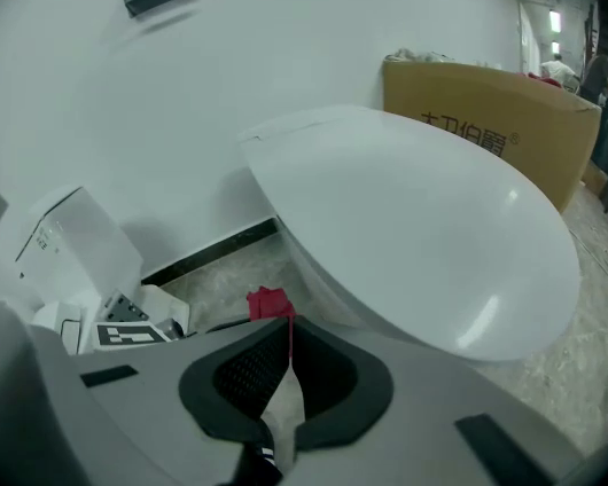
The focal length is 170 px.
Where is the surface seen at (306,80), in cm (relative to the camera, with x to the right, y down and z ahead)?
(1.8, -58.2, 48.6)

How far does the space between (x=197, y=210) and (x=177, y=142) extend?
0.274 metres

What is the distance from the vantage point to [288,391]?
46.6 cm

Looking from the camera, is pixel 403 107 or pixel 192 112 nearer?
pixel 192 112

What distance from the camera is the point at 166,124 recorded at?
0.392 m

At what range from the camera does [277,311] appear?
20.7cm

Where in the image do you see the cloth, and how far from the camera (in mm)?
(267,305), 204 mm

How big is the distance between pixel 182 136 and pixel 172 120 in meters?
0.063

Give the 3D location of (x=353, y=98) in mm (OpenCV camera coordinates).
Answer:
(218, -606, 590)

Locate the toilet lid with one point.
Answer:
[419,234]

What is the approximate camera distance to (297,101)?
526 mm

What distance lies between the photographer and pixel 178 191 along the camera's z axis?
54.7 cm

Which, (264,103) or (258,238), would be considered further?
(258,238)

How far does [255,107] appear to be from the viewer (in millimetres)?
485

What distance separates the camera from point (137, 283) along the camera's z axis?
39.2 centimetres

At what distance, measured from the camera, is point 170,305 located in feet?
1.784

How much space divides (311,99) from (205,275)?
89.4 cm

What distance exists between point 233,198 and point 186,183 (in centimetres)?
19.5
